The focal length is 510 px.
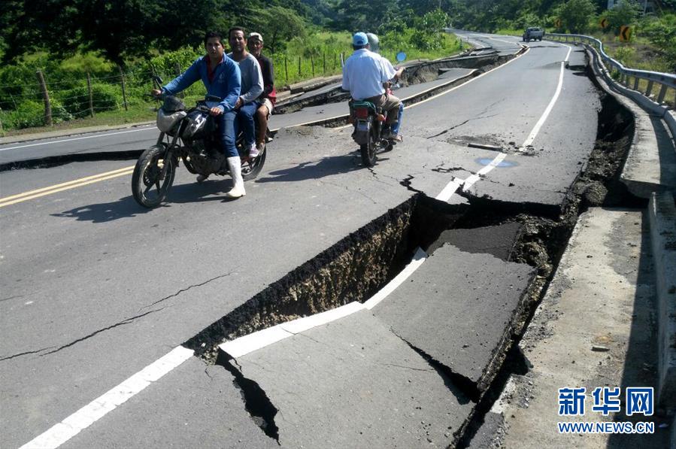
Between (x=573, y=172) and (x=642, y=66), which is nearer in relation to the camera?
(x=573, y=172)

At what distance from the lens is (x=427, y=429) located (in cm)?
296

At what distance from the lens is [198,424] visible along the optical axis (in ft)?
8.80

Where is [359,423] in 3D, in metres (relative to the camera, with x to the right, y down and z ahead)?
(0.12, 1.11, 2.87)

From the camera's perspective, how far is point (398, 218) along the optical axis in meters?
6.12

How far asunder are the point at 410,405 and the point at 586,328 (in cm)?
172

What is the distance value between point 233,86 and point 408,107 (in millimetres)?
9966

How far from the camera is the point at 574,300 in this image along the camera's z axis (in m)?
4.34

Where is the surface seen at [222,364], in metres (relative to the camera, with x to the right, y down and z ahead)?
(-0.71, 0.87, 3.18)

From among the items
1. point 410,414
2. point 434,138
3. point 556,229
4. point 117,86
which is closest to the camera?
point 410,414

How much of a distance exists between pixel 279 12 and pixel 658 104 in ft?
89.2

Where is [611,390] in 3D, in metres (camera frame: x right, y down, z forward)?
(1.75, 1.06, 3.29)

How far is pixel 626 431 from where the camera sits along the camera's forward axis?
9.73ft

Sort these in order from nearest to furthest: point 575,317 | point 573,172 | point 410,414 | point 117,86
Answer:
1. point 410,414
2. point 575,317
3. point 573,172
4. point 117,86

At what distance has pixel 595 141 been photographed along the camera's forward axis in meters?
10.4

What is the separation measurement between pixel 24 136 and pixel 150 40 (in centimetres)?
1921

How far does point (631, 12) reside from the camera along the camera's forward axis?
5219 cm

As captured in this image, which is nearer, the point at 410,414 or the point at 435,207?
the point at 410,414

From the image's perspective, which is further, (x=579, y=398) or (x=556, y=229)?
(x=556, y=229)

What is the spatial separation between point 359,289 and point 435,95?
1465 centimetres

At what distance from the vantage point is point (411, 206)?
6.41 meters

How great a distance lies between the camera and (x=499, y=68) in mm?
29469

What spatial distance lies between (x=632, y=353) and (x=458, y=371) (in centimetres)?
125
